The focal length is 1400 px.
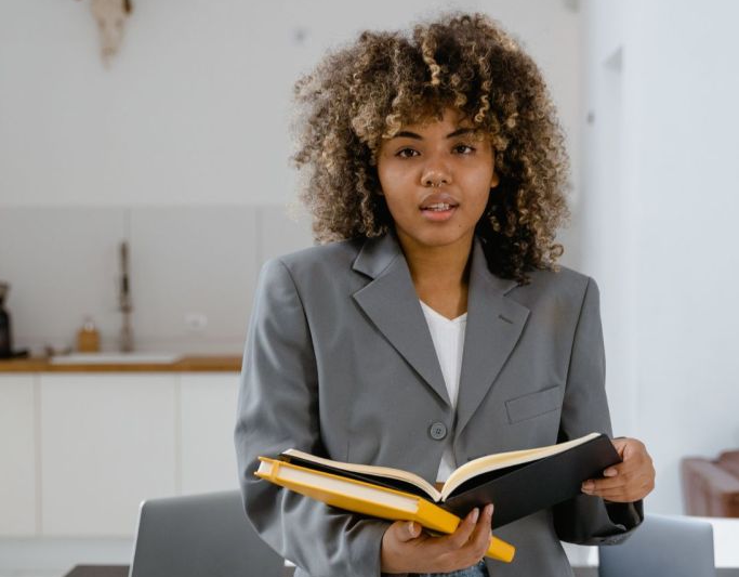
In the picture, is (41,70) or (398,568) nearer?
(398,568)

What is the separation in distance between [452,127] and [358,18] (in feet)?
16.0

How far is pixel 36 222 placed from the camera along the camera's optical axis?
6256 mm

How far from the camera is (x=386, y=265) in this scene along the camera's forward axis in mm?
1534

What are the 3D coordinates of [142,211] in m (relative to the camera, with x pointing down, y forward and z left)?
(-0.34, 6.29, 1.02)

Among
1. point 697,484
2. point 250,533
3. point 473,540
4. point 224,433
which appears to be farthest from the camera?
point 224,433

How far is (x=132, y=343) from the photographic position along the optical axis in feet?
20.4

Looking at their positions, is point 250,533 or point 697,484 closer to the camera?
point 250,533

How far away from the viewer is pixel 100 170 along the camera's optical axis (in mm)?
6287

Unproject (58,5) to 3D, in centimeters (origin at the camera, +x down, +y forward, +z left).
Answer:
(-125, 627, 138)

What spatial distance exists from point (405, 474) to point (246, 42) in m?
5.21

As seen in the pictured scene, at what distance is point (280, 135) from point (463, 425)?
196 inches

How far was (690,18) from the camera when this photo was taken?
4667 mm

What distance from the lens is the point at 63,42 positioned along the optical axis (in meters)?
6.28

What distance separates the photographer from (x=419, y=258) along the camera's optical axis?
1.58 meters

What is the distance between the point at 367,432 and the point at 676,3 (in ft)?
11.6

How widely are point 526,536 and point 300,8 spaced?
509 centimetres

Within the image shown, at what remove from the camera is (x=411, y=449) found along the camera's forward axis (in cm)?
145

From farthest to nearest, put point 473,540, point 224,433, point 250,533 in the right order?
1. point 224,433
2. point 250,533
3. point 473,540

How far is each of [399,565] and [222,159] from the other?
511 cm

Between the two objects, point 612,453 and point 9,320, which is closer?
point 612,453

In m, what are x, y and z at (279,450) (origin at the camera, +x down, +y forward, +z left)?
(0.17, 1.42, 0.09)

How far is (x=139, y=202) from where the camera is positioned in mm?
6296
